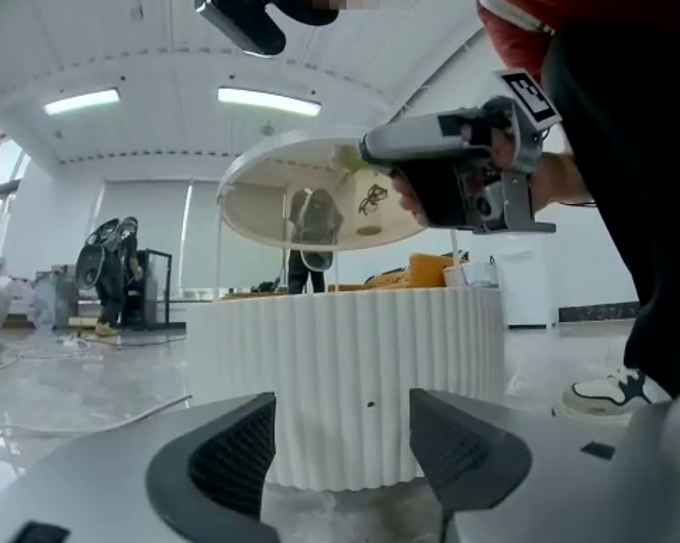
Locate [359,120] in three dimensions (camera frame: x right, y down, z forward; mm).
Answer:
(276, -2252, 2810)

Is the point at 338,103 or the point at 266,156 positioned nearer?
the point at 266,156

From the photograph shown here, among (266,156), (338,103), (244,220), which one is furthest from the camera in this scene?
(338,103)

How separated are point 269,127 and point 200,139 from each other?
3.786 ft

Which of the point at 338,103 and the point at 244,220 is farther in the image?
the point at 338,103

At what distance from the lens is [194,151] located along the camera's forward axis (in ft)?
9.832

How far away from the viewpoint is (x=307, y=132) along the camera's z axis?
0.291 meters

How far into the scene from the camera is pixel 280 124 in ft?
9.171

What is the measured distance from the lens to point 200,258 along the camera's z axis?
310.7cm

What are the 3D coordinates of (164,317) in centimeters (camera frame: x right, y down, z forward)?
(-243.3, 59.7, 243.2)

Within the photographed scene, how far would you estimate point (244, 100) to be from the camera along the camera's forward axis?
192.9 centimetres

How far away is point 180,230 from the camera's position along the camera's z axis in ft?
9.913

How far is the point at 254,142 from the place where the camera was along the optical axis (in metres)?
3.095

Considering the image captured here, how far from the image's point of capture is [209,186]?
3.251 metres

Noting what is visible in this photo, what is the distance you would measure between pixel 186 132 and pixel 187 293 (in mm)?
2494

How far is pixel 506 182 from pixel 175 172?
4373 mm

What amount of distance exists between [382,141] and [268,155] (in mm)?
264

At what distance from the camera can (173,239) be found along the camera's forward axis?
9.724 ft

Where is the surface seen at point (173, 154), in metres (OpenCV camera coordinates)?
(-2.848, -2.055, 2.917)

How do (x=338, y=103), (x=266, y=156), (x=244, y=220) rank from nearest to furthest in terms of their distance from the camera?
1. (x=266, y=156)
2. (x=244, y=220)
3. (x=338, y=103)

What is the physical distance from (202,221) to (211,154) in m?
1.208

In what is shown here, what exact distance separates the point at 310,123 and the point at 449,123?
3.472 meters
